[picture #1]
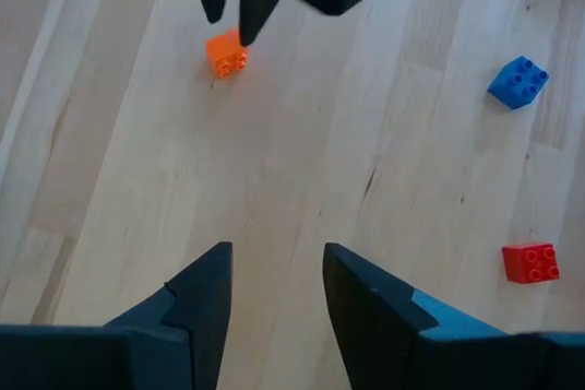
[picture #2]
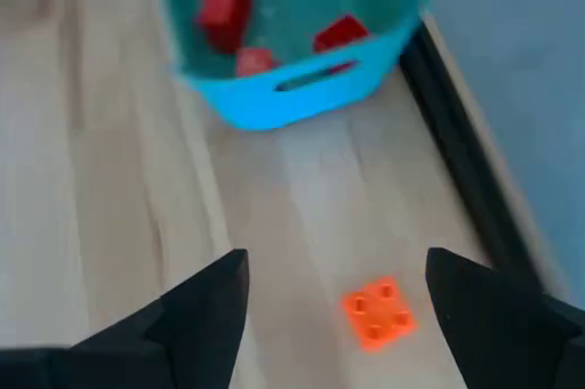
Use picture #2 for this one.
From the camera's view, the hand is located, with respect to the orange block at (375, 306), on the left.
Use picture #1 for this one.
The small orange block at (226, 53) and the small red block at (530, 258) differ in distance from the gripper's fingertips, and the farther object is the small red block.
